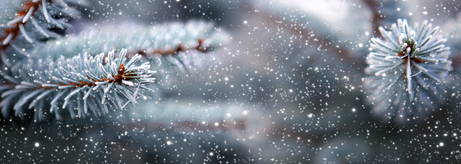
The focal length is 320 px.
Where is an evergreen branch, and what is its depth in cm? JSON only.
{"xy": [143, 43], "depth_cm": 18.1}
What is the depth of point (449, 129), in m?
0.22
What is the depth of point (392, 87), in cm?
21.4
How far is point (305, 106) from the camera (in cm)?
21.8
